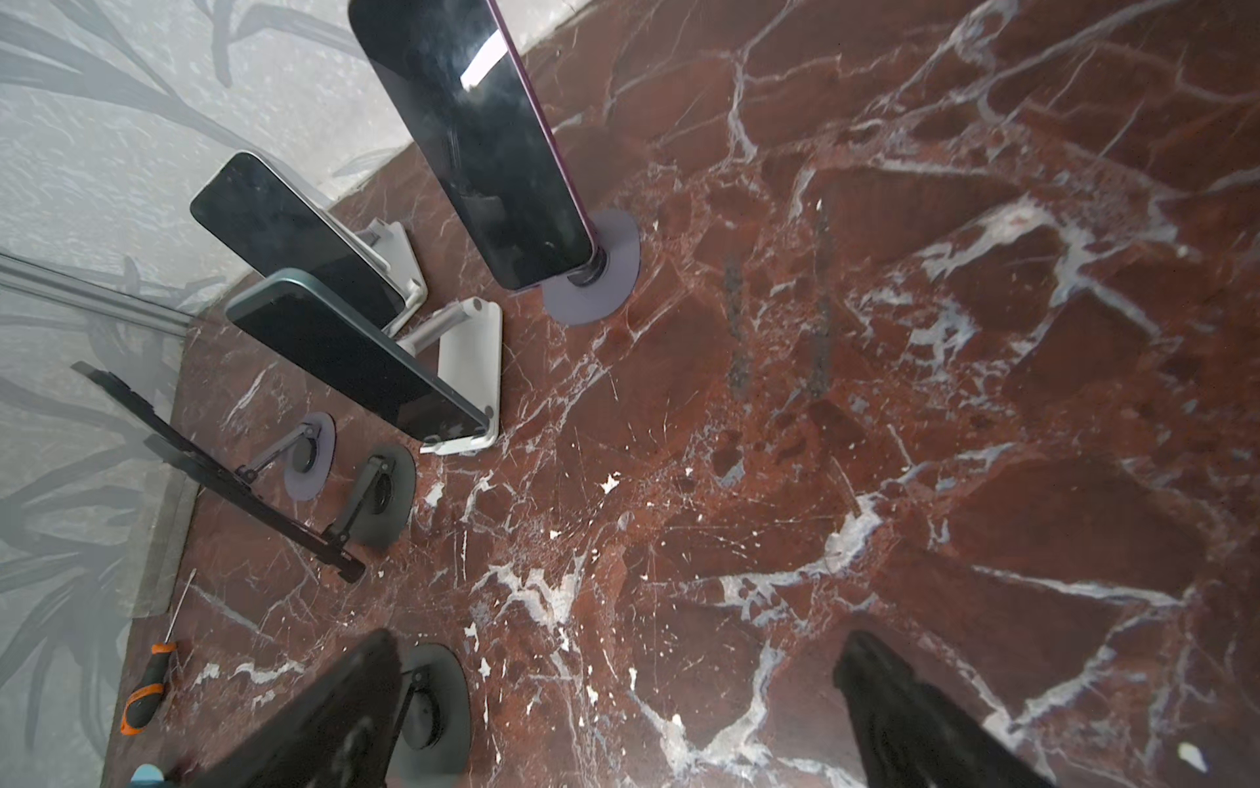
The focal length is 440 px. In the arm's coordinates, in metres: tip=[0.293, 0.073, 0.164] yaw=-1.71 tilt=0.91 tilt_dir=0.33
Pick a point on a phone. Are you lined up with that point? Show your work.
Phone: pixel (440, 47)
Where the gripper would land if lowered vertically: (764, 592)
Offset right in the image ≈ -0.091 m
Offset up in the image ≈ 0.230 m
Image right, in the arm's axes = (cos(yaw), sin(yaw)) = (cos(-1.71), sin(-1.71)) = (-0.139, -0.990)
Image up, in the arm's axes = (-sin(yaw), cos(yaw)) = (0.990, -0.139)
Move = offset right × image right + offset up × image up = -0.091 × (-0.139, -0.990) + 0.230 × (0.990, -0.139) = (0.240, 0.058) m
Target = tip + move = (0.293, 0.073) + (0.240, 0.058) = (0.533, 0.131) m
Length of the move = √(0.240² + 0.058²) = 0.247 m
Lined up (within 0.02 m)? 0.247 ≥ 0.02, so no
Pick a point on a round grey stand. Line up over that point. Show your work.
Round grey stand: pixel (575, 305)
Where the gripper would land if lowered vertically: (764, 592)
Offset right in the image ≈ -0.114 m
Offset up in the image ≈ 0.178 m
Image right, in the arm's axes = (cos(yaw), sin(yaw)) = (cos(-1.71), sin(-1.71)) = (-0.139, -0.990)
Image up, in the arm's axes = (-sin(yaw), cos(yaw)) = (0.990, -0.139)
Move = offset right × image right + offset up × image up = -0.114 × (-0.139, -0.990) + 0.178 × (0.990, -0.139) = (0.192, 0.088) m
Target = tip + move = (0.293, 0.073) + (0.192, 0.088) = (0.485, 0.161) m
Length of the move = √(0.192² + 0.088²) = 0.211 m
Already lined up (within 0.02 m)? 0.211 ≥ 0.02, so no
